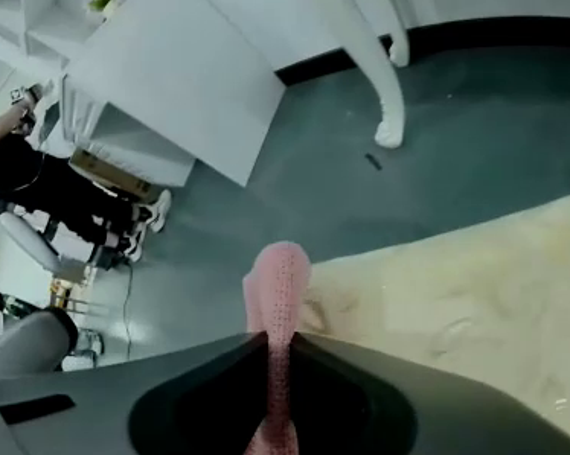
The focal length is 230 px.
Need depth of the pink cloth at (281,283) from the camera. Approximately 4.1 inches.
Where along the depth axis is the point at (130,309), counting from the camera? Close to 51.9 inches.
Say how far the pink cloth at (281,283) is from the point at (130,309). Straight line: 65.9 inches.
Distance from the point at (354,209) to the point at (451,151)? Estimated: 11.9 inches.
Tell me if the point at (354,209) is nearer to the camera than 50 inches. Yes
